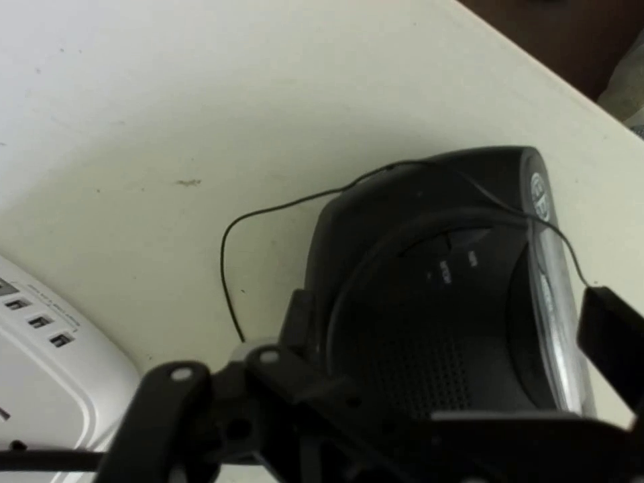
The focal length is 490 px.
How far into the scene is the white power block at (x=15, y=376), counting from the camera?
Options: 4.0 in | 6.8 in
6.8 in
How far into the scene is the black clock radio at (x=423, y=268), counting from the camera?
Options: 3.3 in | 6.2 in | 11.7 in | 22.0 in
6.2 in
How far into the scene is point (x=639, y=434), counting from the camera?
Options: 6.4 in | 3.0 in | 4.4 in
3.0 in
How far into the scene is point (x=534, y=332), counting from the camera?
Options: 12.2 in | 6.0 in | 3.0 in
6.0 in
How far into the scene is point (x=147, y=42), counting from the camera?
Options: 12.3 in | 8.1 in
8.1 in
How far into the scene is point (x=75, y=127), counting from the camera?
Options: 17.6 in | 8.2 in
8.2 in
